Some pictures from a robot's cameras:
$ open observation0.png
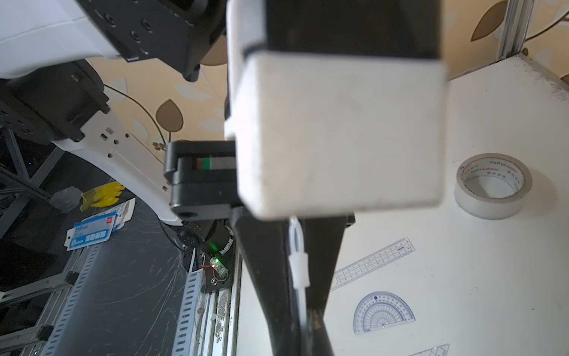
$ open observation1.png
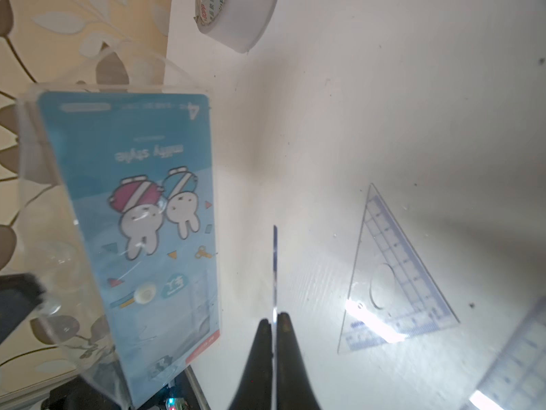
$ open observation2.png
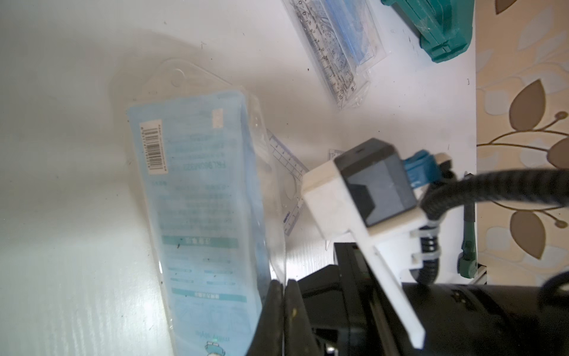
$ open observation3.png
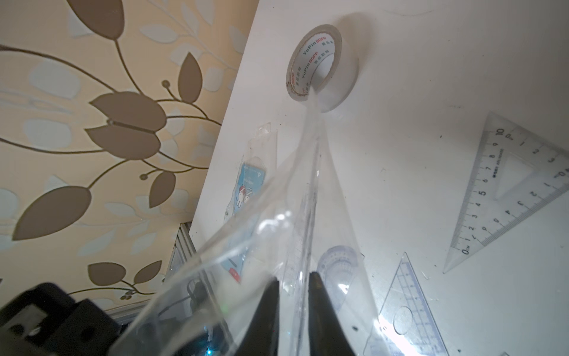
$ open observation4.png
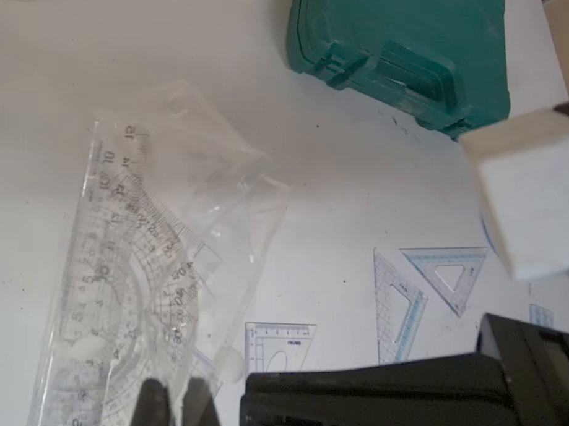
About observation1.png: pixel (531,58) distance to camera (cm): 9.8
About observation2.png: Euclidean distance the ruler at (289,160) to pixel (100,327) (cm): 19.3
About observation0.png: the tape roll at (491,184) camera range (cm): 39.3
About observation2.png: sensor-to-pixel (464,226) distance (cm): 47.4
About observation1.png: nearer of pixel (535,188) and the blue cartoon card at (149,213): pixel (535,188)
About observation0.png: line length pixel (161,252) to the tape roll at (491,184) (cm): 71.1
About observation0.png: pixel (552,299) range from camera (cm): 29.4
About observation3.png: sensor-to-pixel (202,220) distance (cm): 54.9
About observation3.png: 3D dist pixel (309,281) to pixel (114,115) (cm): 57.4
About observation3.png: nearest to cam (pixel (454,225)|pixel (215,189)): pixel (454,225)
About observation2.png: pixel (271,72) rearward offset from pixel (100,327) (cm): 6.7
